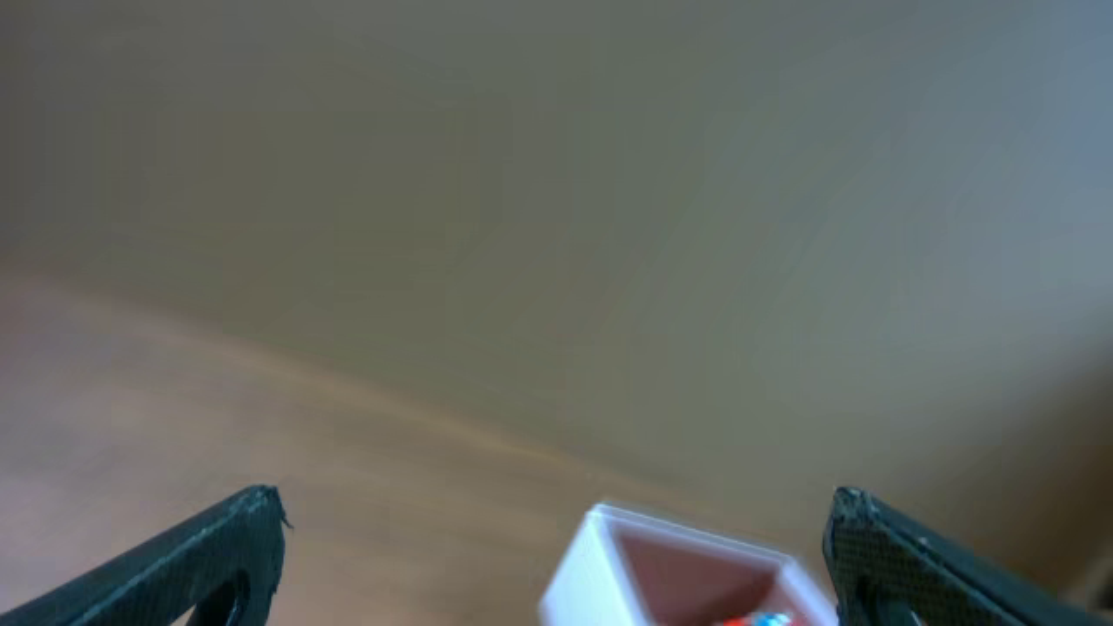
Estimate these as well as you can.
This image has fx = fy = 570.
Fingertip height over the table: 241 millimeters.
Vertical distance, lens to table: 291 millimeters.
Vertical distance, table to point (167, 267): 61 millimeters.
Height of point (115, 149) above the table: 155 millimeters.
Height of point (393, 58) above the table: 338 millimeters.
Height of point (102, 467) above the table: 0 millimeters.
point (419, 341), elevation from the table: 78 millimeters.
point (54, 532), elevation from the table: 0 millimeters.
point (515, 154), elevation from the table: 303 millimeters.
